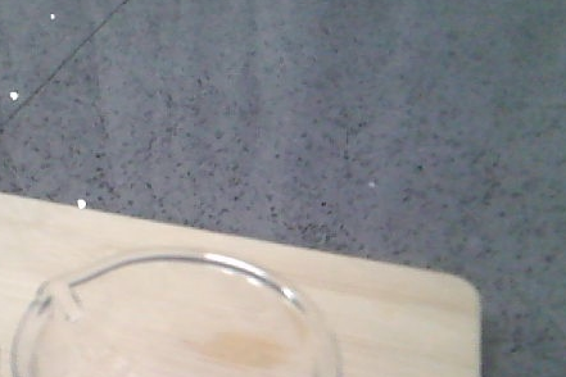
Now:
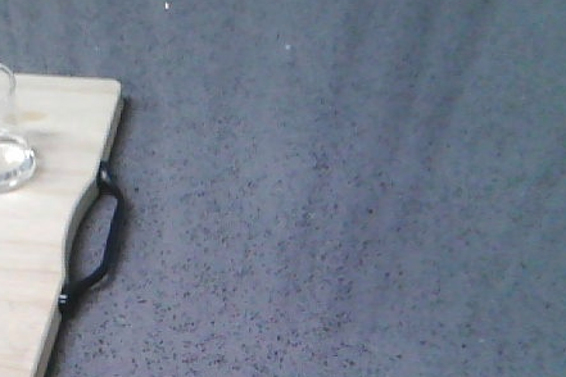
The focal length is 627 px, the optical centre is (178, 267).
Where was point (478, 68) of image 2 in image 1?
out of view
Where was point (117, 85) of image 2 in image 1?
[473, 293]
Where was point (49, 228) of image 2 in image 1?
out of view
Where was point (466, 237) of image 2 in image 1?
out of view
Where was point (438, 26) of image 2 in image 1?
out of view
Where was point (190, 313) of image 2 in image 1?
out of view
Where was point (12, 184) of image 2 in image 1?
out of view
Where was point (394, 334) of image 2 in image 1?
out of view
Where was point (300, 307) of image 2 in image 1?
out of view
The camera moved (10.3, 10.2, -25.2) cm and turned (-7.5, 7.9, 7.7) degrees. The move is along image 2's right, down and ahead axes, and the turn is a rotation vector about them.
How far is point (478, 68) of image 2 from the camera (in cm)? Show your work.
Same point in image 1: out of view, so can't triangulate
Depth by eye ≈ 48.0 cm
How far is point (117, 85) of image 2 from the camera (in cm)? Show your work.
Same point in image 1: (473, 293)
Lens distortion: small
Without the rotation = (473, 293) rotated by (7.5, -7.9, -7.7) degrees = (370, 179)
Parallax in x = 370 - 117 = 253 px
Pixels from centre = 370 - 178 = 192 px
Depth = (focal length · move right - pixels from centre · move ahead) / parallax = (627 · 10.3 - 192 · (-25.2)) / 253 = (6458.1 - (-4838.4)) / 253 = 11296.5 / 253 = 44.7 cm
